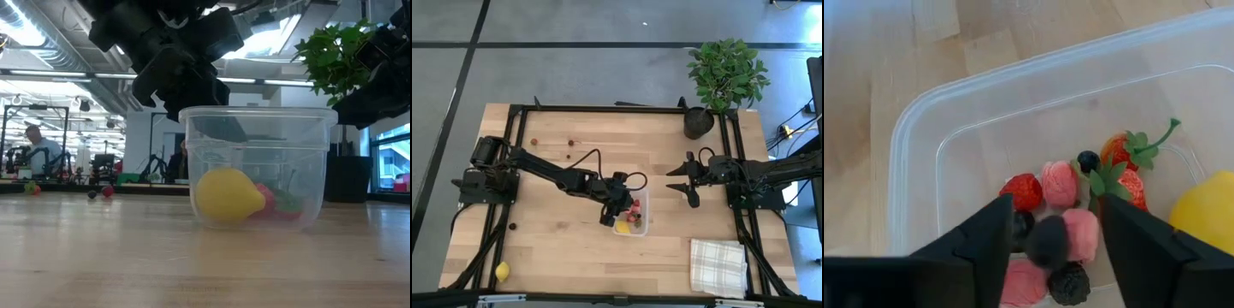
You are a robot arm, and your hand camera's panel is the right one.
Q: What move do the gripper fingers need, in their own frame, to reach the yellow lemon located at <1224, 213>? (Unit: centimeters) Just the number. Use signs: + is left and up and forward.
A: [-8.3, -1.6, +2.0]
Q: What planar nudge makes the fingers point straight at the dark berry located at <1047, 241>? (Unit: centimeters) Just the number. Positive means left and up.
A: [+0.3, -3.6]
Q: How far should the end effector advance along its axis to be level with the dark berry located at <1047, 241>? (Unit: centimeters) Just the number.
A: 2.4
